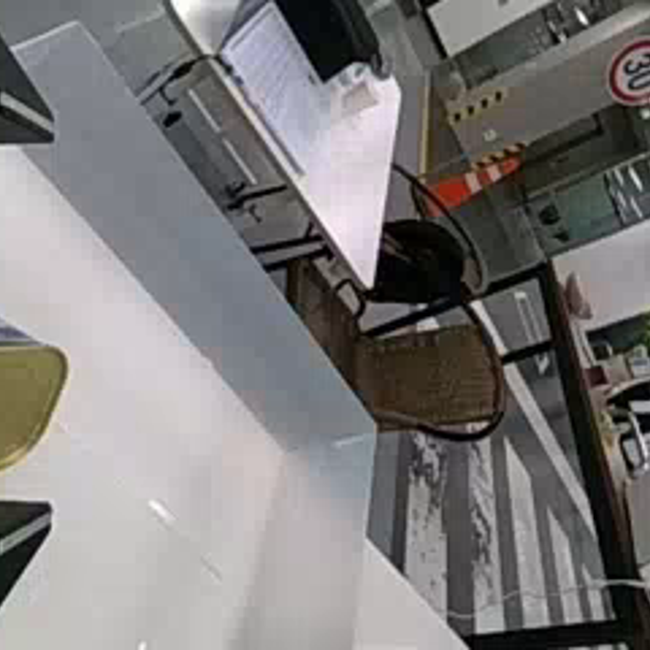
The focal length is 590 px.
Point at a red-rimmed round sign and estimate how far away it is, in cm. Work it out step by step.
Pixel: (643, 71)
Opposite edges: (640, 36), (640, 104)
Span in pixels = 104 - 36 = 68 px
Physical span ≈ 44.2 cm
Distance = focal length × physical span / span in pixels = 590 × 44.2 / 68 = 383.5 cm
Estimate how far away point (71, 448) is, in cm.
31.5
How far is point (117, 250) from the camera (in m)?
0.38
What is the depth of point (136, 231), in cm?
37.3
